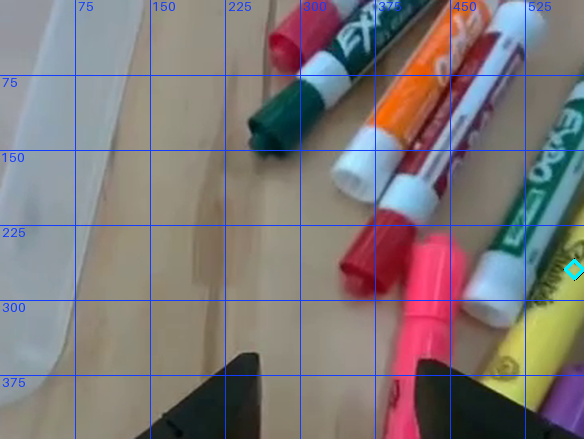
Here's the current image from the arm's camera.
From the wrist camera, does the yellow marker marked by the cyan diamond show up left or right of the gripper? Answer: right
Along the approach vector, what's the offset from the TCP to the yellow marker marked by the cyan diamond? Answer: 2.1 inches
